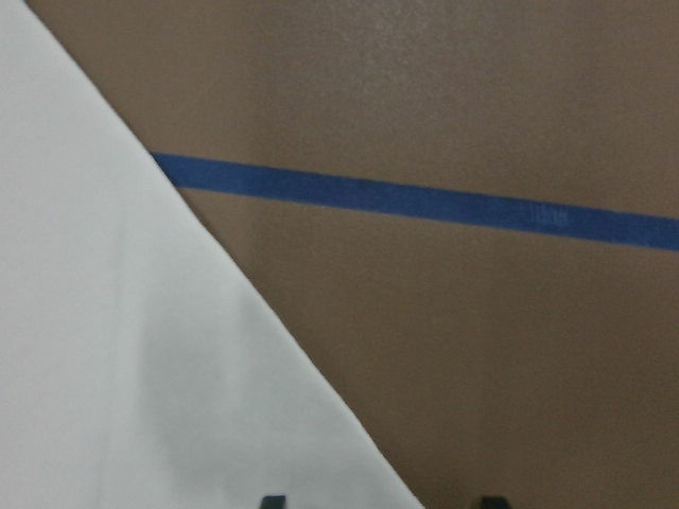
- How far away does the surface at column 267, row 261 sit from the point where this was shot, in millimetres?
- Maybe 155 mm.
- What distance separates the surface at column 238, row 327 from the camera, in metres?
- I'd estimate 0.153 m.
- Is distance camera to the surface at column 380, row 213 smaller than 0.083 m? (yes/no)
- No.
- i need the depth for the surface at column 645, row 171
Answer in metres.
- Roughly 0.154 m.
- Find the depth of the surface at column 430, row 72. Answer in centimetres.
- I'd estimate 15.6 cm.
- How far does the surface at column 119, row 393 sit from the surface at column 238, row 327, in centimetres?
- Around 4.3 cm.
